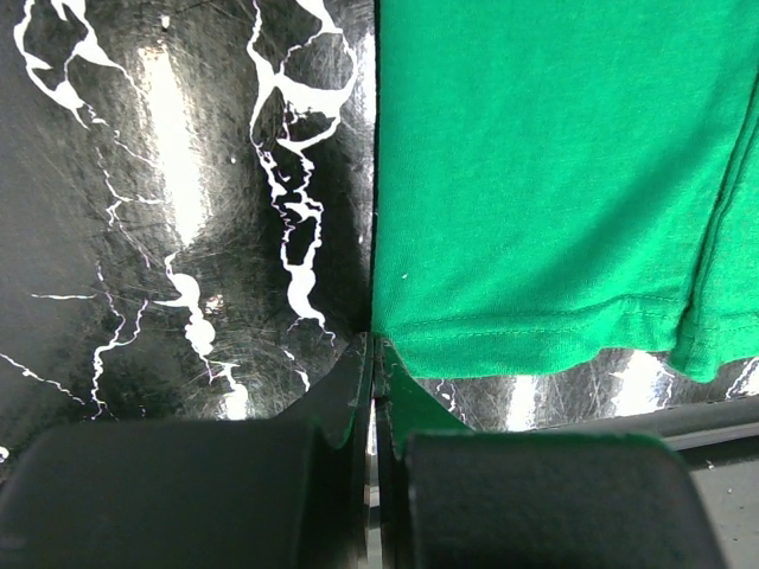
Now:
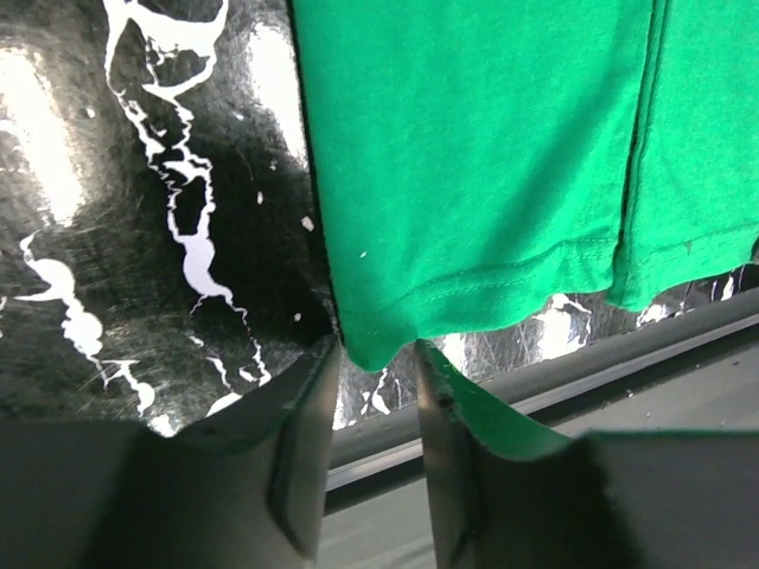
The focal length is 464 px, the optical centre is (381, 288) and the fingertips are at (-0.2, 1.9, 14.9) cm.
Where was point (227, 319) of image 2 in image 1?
[317, 339]
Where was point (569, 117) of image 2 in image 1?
[649, 171]
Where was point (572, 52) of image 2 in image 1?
[660, 105]
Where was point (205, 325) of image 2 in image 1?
[298, 342]
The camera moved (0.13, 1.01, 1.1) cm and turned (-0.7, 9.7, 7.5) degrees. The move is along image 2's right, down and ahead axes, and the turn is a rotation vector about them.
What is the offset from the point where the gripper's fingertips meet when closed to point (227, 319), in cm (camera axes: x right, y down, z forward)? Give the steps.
Same point in image 1: (317, 339)
Lens distortion: small
Without the rotation = (317, 339) rotated by (0.7, -9.7, -7.5) degrees = (242, 349)
Shift in y = 349 − 319 = 30 px
Pixels from centre = 349 − 288 = 61 px
Depth = (focal length × move down − pixels from centre × move ahead) / shift = (464 × 1.01 − 61 × 1.1) / 30 = (468.64 − 67.1) / 30 = 401.54 / 30 = 13.4 cm
Right of the camera = (x − centre x) × depth / focal length = (227 − 381) × 13.4 / 464 = -4.4 cm
Down from the camera = (y − centre y) × depth / focal length = (319 − 288) × 13.4 / 464 = 0.9 cm
Offset = (right, down, depth) − fingertips = (-4.4, 0.9, 13.4) − (-0.2, 1.9, 14.9) = (-4.2, -1.0, -1.5) cm
Is that point where the fingertips would close? maybe
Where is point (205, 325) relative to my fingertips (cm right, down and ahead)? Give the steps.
Same point in image 1: (298, 342)
Lens distortion: small
Without the rotation = (298, 342) rotated by (0.7, -9.7, -7.5) degrees = (222, 355)
Shift in y = 355 − 325 = 30 px
Pixels from centre = 355 − 288 = 67 px
Depth = (focal length × move down − pixels from centre × move ahead) / shift = (464 × 1.01 − 67 × 1.1) / 30 = (468.64 − 73.7) / 30 = 394.94 / 30 = 13.2 cm
Right of the camera = (x − centre x) × depth / focal length = (205 − 381) × 13.2 / 464 = -5.0 cm
Down from the camera = (y − centre y) × depth / focal length = (325 − 288) × 13.2 / 464 = 1.1 cm
Offset = (right, down, depth) − fingertips = (-5.0, 1.1, 13.2) − (-0.2, 1.9, 14.9) = (-4.8, -0.8, -1.7) cm
Is that point where the fingertips would close? no
